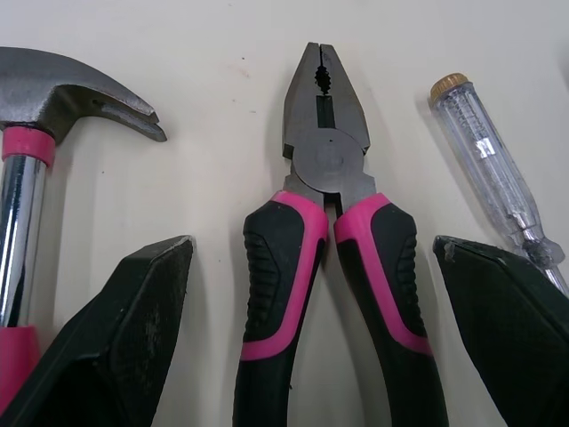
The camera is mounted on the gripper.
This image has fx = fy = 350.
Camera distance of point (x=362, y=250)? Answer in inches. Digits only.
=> 3.5
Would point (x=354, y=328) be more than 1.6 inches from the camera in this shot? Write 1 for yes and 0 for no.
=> 1
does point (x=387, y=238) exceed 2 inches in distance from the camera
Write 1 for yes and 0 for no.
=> 1
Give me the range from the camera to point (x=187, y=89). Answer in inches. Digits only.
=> 4.5
